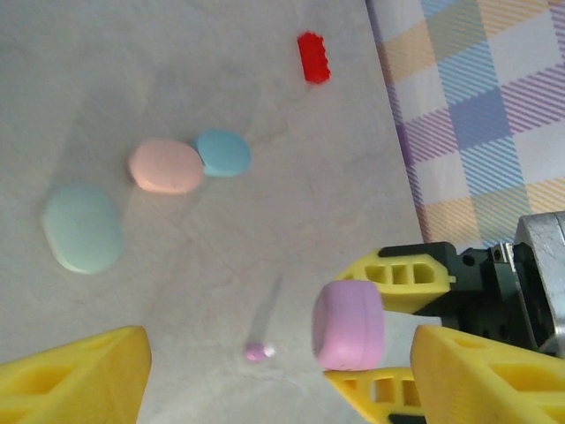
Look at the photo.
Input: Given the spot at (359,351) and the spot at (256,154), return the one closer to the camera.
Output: Between the spot at (359,351) and the spot at (256,154), the one more in the foreground is the spot at (359,351).
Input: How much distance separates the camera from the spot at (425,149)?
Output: As far as I can tell, the spot at (425,149) is 70.0 cm from the camera.
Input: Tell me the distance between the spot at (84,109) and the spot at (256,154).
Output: Measured point to point, the spot at (84,109) and the spot at (256,154) are 17.2 cm apart.
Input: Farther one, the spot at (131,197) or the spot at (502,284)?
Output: For the spot at (131,197) versus the spot at (502,284), the deeper object is the spot at (131,197).
